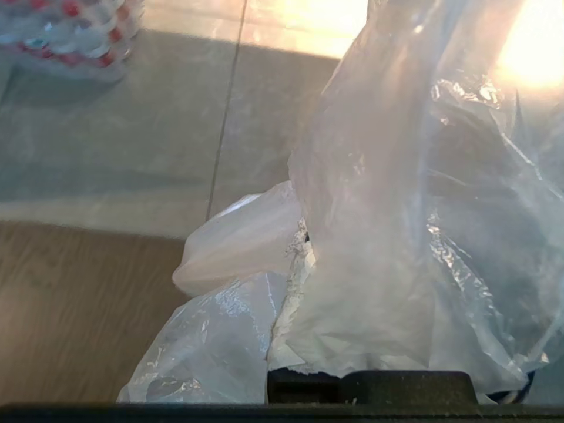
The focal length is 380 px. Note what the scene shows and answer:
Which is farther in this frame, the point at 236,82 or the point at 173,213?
the point at 236,82

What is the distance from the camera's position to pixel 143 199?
89.4cm

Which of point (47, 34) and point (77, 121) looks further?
point (77, 121)

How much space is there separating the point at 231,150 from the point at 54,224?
419mm

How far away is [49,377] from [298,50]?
37.50 inches

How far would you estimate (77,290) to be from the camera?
0.834 meters

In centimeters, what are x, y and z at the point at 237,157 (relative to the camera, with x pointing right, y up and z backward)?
(-10.8, 13.1, -93.2)

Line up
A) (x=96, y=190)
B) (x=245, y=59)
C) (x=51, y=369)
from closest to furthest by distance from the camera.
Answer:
(x=51, y=369) → (x=96, y=190) → (x=245, y=59)

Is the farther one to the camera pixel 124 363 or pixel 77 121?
pixel 77 121

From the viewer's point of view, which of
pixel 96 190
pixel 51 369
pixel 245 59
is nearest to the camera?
pixel 51 369

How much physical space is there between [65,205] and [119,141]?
0.187m

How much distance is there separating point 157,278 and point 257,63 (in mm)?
599

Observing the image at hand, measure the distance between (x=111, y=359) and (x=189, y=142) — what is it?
1.656 ft

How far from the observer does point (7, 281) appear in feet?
2.740

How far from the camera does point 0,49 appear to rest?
91.3cm

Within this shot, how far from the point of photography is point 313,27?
1.057 m

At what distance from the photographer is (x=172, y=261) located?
85.6 cm

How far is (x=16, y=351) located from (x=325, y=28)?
3.473ft

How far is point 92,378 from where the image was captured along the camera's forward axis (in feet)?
2.586

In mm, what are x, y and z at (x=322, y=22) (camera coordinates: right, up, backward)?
(116, 534, -1065)

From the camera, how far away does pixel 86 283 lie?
0.838 m

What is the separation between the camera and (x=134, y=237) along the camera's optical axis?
2.851ft

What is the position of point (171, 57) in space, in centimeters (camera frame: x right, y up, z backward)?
(-28.5, 39.7, -100.6)
